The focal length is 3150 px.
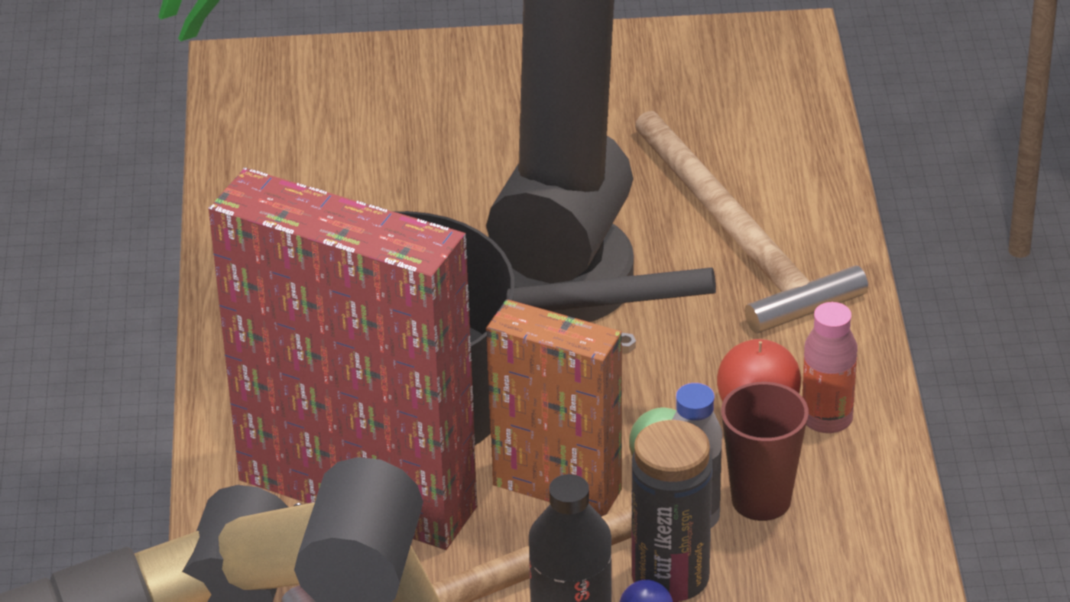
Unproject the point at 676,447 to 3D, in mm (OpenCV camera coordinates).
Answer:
(108, 112, 2417)

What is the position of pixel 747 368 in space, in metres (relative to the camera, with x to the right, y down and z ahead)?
(0.177, 0.056, 2.616)

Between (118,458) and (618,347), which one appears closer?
(618,347)

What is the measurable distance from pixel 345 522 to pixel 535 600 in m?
0.43

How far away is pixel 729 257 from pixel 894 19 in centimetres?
162.9

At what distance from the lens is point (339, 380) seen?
2.48 metres

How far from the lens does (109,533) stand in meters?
3.64

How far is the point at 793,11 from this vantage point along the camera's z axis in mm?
3104

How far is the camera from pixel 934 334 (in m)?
3.88

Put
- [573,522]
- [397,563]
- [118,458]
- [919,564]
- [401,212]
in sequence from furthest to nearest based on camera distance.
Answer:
[118,458]
[401,212]
[919,564]
[573,522]
[397,563]

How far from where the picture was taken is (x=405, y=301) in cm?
238.6

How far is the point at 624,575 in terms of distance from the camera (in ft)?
8.28

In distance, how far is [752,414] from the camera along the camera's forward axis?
2.56 metres

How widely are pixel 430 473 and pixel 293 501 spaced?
0.15 metres

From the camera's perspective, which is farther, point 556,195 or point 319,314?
point 556,195

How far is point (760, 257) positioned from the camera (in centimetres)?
278.9

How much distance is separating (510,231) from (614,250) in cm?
11.5
